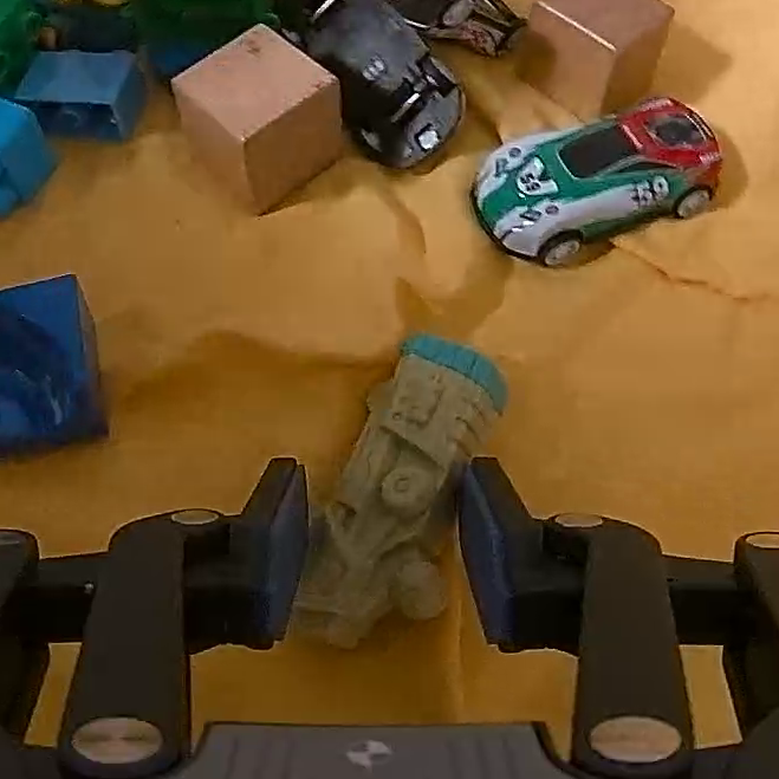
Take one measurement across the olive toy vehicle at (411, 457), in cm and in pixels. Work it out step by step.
Real span ~ 6.0 cm
Opposite edges: (352, 647), (447, 342)
Span in pixels = sqrt((447 - 352)**2 + (647 - 342)**2) = 319 px
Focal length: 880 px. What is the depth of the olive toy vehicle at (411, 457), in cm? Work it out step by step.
Depth = focal length * real span / span in pixels = 880 * 6.0 / 319 = 16.6 cm
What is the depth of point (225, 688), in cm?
14.1
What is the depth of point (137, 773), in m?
0.05
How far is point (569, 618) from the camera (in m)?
0.10
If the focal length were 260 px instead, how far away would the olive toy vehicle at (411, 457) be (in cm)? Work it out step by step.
Depth = focal length * real span / span in pixels = 260 * 6.0 / 319 = 4.9 cm
